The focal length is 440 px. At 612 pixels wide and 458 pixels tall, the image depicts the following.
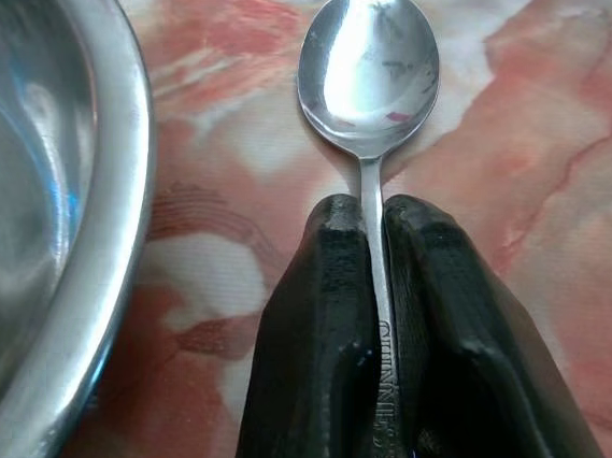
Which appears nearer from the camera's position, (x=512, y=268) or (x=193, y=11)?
(x=512, y=268)

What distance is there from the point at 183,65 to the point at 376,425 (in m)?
0.115

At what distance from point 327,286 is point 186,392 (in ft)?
0.133

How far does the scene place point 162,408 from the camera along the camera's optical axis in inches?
3.22

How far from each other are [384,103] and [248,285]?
67mm

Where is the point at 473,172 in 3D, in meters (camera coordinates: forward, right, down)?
(0.115, 0.044, -0.015)

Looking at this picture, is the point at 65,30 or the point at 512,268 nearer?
the point at 65,30

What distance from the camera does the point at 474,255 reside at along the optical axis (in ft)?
0.233

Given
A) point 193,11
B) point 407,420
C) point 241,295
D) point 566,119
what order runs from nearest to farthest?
point 407,420 < point 241,295 < point 566,119 < point 193,11

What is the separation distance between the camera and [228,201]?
0.107 m

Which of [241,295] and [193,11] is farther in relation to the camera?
[193,11]

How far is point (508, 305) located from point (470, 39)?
11.2cm

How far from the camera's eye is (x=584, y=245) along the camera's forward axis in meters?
0.104

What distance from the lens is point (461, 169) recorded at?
11.5cm

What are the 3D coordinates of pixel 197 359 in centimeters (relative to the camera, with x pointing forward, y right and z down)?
(8.6, -2.2, 2.6)

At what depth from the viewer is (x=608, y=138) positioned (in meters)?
0.123

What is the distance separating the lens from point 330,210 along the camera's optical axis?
93mm

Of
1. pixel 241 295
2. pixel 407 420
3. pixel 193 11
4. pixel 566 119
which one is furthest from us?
pixel 193 11

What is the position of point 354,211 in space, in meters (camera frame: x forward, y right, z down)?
(0.093, 0.010, -0.004)

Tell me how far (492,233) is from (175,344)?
3.04 inches

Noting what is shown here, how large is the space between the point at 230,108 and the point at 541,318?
0.312ft

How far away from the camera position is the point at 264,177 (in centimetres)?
11.1

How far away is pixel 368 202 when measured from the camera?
0.366 feet
